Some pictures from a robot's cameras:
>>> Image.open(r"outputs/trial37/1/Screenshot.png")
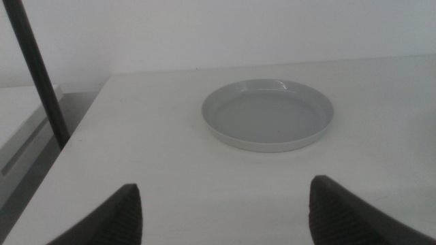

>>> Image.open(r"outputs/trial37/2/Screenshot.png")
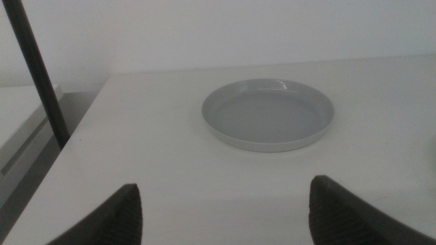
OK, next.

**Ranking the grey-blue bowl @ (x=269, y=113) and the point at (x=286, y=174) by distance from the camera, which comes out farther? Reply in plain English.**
Farther: the grey-blue bowl @ (x=269, y=113)

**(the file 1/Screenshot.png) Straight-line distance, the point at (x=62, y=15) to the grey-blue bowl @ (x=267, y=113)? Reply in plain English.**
I get 41.9 centimeters.

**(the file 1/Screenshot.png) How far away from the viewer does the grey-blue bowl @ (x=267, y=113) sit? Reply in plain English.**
I'd estimate 46.7 centimeters.

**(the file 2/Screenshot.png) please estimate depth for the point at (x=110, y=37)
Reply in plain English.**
59.4 centimeters from the camera.

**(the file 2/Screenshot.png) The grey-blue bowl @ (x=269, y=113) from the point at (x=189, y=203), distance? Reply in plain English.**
Roughly 20.6 centimeters in a straight line.

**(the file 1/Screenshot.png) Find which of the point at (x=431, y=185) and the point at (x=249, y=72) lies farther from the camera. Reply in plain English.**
My answer is the point at (x=249, y=72).

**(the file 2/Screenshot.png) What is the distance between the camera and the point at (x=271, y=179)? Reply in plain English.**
Depth: 34.6 centimeters.

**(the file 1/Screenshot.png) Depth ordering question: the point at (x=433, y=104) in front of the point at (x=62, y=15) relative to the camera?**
Yes.

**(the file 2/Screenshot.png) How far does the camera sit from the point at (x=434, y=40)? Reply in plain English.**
The depth is 60.5 centimeters.

